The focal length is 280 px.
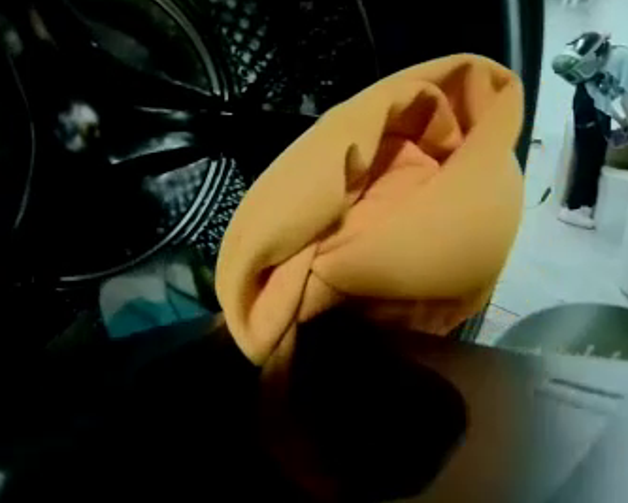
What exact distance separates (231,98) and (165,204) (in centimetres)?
22.8

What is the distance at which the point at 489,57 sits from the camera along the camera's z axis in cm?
11.2

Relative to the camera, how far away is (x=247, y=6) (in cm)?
26.9

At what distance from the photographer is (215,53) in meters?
0.388

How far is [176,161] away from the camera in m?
0.439

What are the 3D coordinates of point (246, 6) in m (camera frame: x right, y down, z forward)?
(-0.083, -0.312, 0.271)

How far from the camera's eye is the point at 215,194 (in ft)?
1.716

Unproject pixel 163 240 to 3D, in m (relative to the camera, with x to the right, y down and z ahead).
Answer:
(-0.277, -0.011, 0.490)

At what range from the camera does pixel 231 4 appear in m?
0.279

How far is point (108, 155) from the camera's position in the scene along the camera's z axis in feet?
1.145

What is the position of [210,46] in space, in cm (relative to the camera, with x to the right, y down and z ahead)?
(-17.3, -34.1, 37.5)

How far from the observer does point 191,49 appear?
364 millimetres

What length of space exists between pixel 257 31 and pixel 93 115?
10.73 inches

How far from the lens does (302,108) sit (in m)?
0.324
